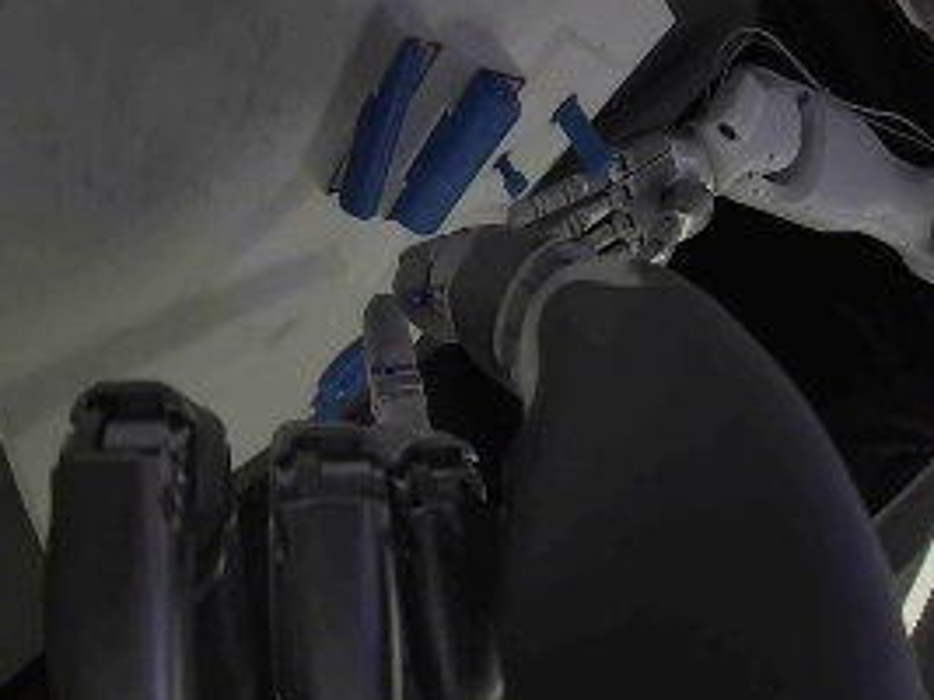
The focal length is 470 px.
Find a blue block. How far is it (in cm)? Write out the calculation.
Position in the image: (487, 106)
Edges: (402, 225), (509, 78)
Apparent span = √((509 - 402)² + (225 - 78)²) = 182 px
Actual span ≈ 6.2 cm
Distance = focal length × actual span / apparent span = 470 × 6.2 / 182 = 16.0 cm
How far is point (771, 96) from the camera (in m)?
0.369
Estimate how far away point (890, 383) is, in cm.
106.9
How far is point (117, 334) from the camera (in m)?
0.123
